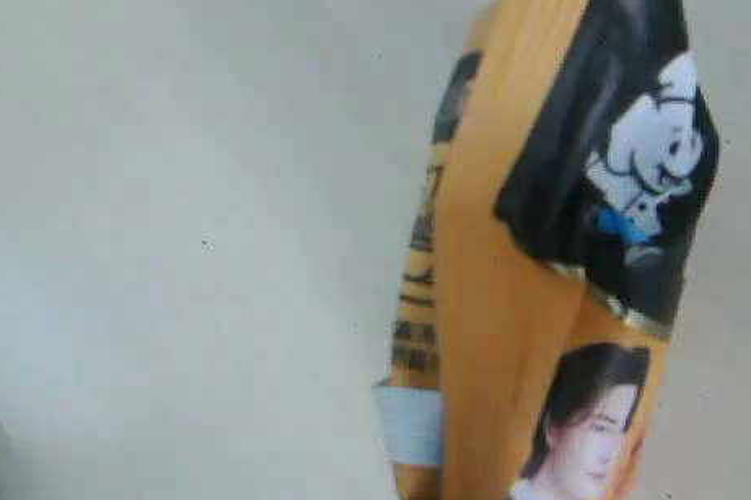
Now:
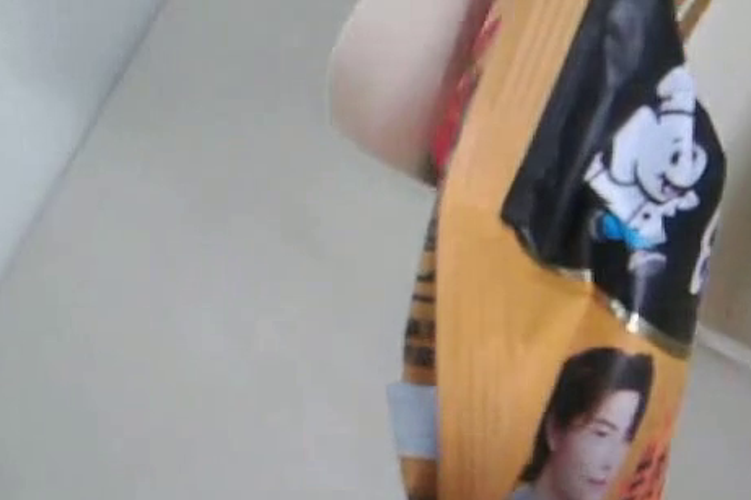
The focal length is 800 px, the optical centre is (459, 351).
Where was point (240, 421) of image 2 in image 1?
[156, 71]
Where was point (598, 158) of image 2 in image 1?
moved
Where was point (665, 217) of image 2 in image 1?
moved
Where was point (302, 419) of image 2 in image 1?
[249, 78]
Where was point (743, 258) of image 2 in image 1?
out of view
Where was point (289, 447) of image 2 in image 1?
[230, 124]
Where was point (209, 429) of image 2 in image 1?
[112, 80]
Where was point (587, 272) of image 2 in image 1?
moved
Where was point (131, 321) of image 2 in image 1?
out of view
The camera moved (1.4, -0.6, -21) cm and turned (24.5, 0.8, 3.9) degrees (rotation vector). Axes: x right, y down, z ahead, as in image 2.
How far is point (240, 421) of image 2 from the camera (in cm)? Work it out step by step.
Match in image 1: (156, 71)
Lens distortion: small
Corrected for the turn = (156, 71) rotated by (-24.5, -0.8, -3.9) degrees = (152, 444)
Parallax in x = 152 - 240 = -88 px
Pixels from centre = 152 - 459 = -307 px
Depth = (focal length · move right - pixels from centre · move ahead) / parallax = (800 · 1.4 - (-307) · (-21)) / (-88) = (1120 - 6447) / (-88) = -5327 / (-88) = 60.5 cm
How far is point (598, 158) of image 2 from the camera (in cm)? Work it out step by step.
Match in image 1: it moved, so can't triangulate
Estimated depth ≈ 10.7 cm
